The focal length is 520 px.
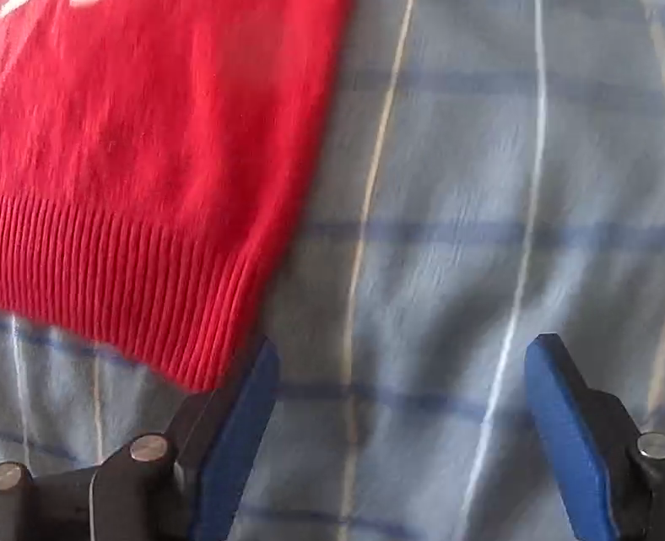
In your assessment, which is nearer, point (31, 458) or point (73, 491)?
point (73, 491)

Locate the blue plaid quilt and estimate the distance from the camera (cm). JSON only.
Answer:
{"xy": [646, 139], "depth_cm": 14.0}

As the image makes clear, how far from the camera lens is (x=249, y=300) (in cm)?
15.8

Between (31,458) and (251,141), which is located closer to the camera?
(251,141)

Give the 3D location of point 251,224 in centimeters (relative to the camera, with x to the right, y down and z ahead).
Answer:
(-2.5, -1.4, 15.8)

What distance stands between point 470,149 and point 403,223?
31 mm

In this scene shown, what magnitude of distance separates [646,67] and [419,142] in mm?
91

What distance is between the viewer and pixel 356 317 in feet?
0.504

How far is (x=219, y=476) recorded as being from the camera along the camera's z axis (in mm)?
81

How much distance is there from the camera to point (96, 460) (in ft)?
0.606

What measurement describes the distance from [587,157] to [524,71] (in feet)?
0.129

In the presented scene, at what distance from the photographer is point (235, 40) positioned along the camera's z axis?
18.2 cm

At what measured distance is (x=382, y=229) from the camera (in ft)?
0.501

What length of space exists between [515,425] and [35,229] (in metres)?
0.181

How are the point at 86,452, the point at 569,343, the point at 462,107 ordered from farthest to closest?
1. the point at 86,452
2. the point at 462,107
3. the point at 569,343

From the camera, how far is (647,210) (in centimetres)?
13.2

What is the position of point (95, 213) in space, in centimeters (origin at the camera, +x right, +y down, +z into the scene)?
(-8.5, -1.8, 17.2)

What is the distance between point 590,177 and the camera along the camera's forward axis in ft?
0.458
